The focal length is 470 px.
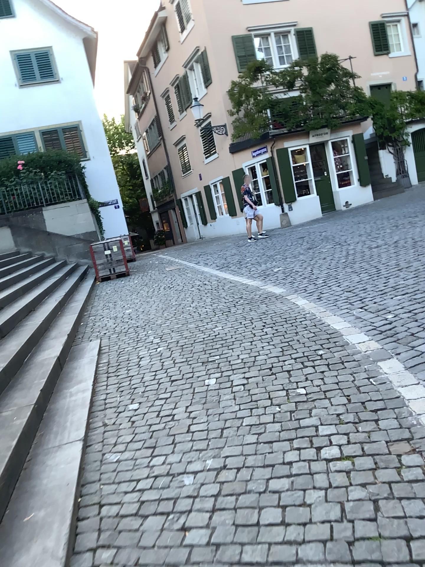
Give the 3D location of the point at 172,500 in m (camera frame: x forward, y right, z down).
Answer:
(2.14, -0.18, 1.01)

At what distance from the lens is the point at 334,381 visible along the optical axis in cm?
308

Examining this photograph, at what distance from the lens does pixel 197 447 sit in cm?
256

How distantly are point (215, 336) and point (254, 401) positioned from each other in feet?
5.40

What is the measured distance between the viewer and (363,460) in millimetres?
2152

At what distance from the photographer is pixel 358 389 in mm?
2879

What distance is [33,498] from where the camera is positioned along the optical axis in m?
2.28

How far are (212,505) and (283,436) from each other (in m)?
0.61

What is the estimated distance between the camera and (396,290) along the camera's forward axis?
4.82m

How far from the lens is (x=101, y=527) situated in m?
2.05

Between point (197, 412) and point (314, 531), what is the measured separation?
1333mm

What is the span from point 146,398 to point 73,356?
5.20 ft

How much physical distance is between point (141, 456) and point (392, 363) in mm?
1753

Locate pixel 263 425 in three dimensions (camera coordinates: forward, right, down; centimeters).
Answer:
(267, 29, 84)

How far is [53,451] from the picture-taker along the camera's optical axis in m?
2.74

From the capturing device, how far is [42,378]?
152 inches

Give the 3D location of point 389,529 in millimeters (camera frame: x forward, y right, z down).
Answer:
(1710, 648, 916)
